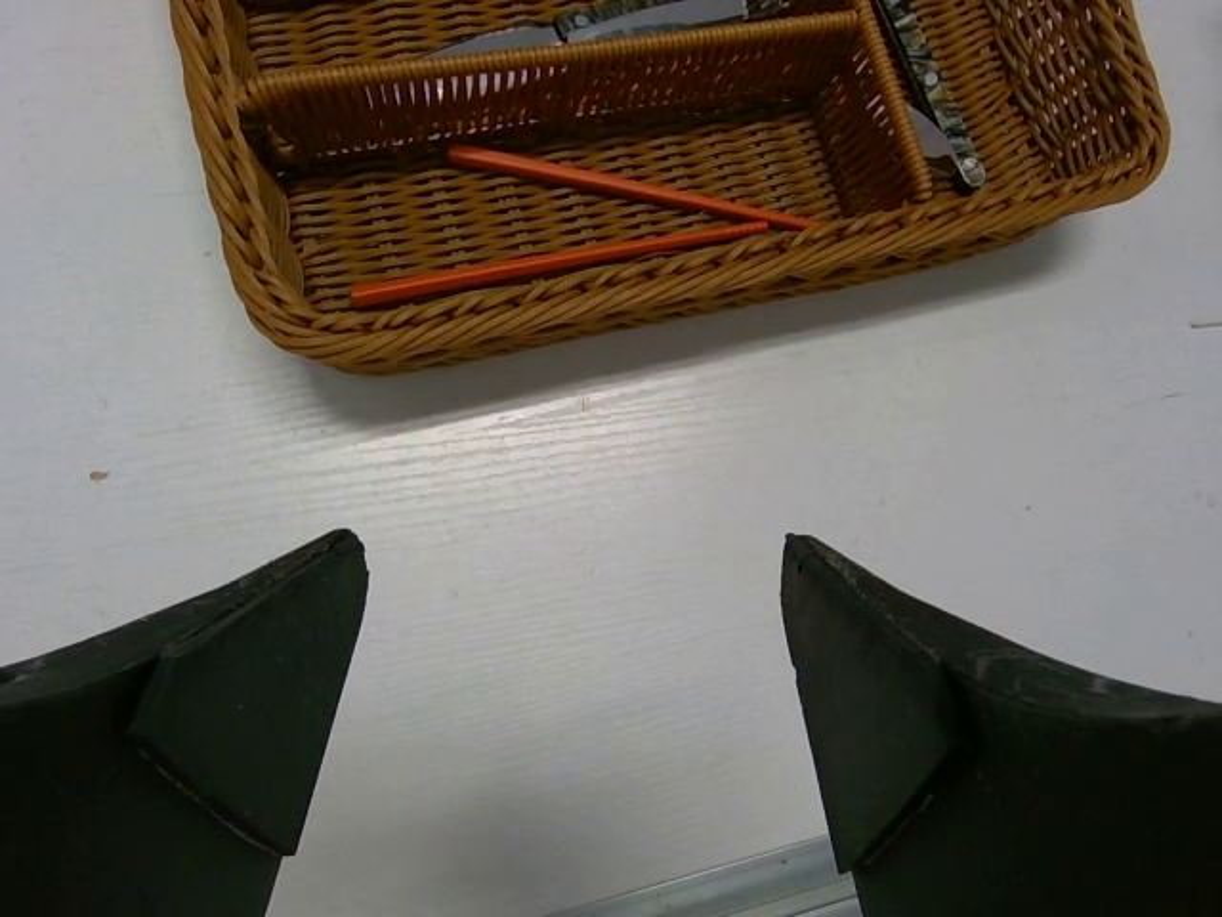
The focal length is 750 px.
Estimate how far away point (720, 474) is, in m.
0.334
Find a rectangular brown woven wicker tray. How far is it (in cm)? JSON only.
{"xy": [306, 331], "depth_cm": 25.4}
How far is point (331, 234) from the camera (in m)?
0.316
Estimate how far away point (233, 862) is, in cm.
9.7
